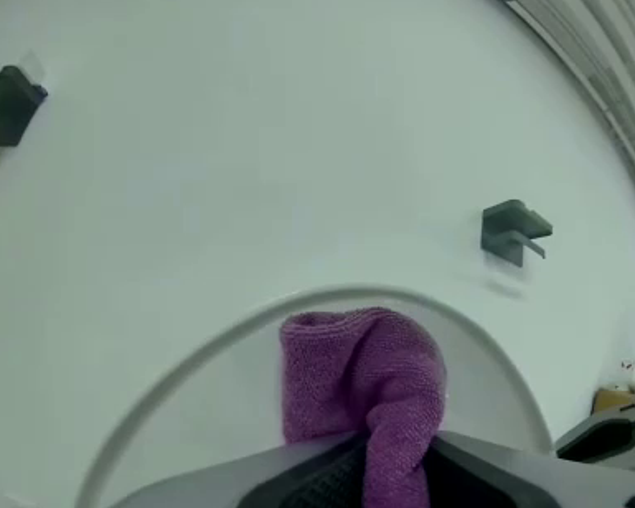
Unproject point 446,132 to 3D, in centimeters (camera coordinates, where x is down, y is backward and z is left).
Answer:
(-29.9, -52.6, -28.0)

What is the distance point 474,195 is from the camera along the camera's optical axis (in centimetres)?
50.7

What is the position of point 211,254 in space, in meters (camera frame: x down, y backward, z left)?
(-0.002, -0.366, 0.150)

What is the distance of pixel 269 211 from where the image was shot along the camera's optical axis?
15.63 inches

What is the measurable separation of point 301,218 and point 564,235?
86.7cm

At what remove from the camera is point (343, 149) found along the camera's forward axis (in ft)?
1.477

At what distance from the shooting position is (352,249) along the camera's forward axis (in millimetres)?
412

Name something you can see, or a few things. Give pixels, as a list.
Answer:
- cloth (358, 368)

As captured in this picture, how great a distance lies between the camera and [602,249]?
2.278 ft

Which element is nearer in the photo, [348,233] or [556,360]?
[348,233]

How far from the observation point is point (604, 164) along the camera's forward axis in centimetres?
90.5

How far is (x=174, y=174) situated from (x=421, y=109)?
50.6cm

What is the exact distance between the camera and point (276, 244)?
38.8 centimetres

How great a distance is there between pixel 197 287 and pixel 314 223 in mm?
195

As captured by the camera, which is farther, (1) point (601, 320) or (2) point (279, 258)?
(1) point (601, 320)

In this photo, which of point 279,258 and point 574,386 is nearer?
point 279,258

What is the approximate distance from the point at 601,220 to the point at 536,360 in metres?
0.941

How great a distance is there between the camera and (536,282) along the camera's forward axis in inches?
20.24
